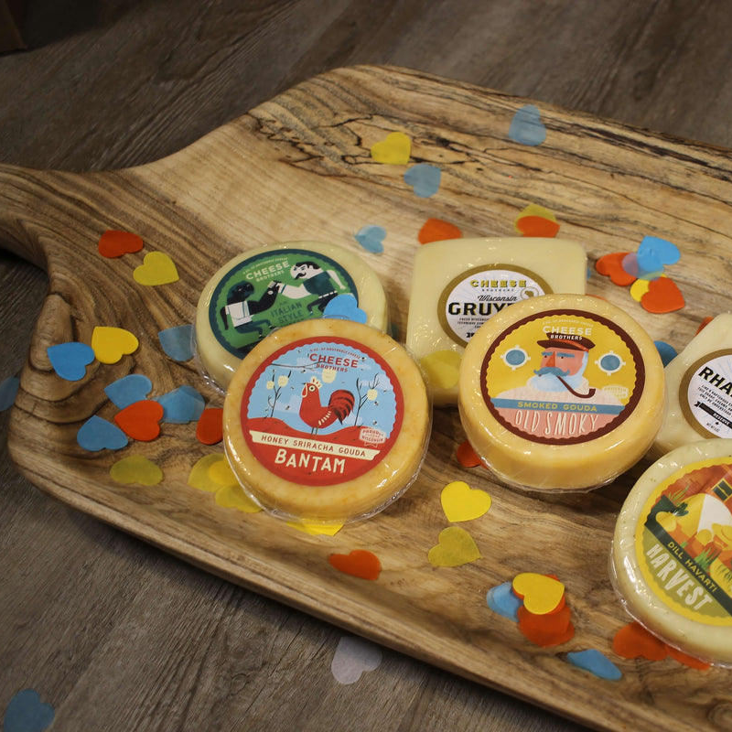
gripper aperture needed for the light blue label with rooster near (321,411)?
roughly 68 millimeters
